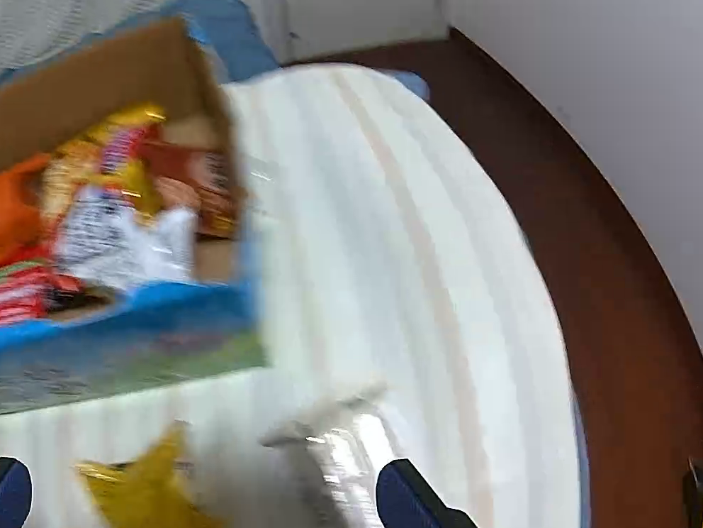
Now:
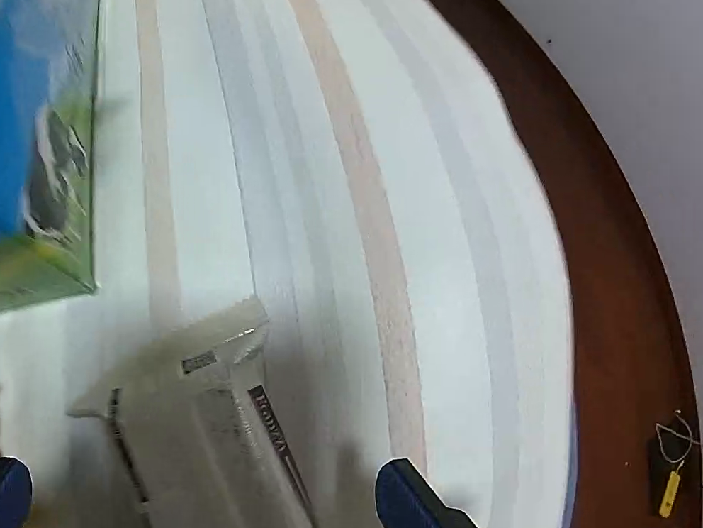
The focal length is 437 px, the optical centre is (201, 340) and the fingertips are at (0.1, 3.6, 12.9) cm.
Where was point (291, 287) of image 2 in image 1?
[397, 362]
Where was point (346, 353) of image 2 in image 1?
[433, 405]
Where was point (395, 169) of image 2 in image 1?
[453, 281]
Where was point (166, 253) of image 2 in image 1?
[316, 341]
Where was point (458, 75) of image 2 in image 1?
[488, 207]
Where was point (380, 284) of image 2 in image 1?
[450, 356]
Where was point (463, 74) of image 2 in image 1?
[490, 206]
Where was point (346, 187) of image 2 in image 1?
[424, 295]
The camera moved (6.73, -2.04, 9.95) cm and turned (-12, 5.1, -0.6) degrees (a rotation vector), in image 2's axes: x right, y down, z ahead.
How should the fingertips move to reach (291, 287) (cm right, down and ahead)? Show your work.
In image 1: (397, 362)
Lens distortion: too large to triangulate
Depth by eye ~ 16.9 cm
Right of the camera = (x - centre x) * depth / focal length = (291 - 201) * 16.9 / 437 = 3.5 cm
Down from the camera = (y - centre y) * depth / focal length = (287 - 340) * 16.9 / 437 = -2.0 cm
From the fingertips = (right, down, depth) - fingertips = (3.5, -2.0, 16.9) - (0.1, 3.6, 12.9) = (3.4, -5.6, 4.0) cm
Would the fingertips close on that exact spot? no
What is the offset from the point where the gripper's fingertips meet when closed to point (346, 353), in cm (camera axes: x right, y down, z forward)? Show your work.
In image 1: (433, 405)
Lens distortion: too large to triangulate
Depth by eye ~ 16.1 cm
Right of the camera ~ 5.6 cm
Down from the camera ~ 0.5 cm
From the fingertips = (right, down, depth) - fingertips = (5.6, 0.5, 16.1) - (0.1, 3.6, 12.9) = (5.5, -3.1, 3.2) cm
Would the fingertips close on that exact spot? no
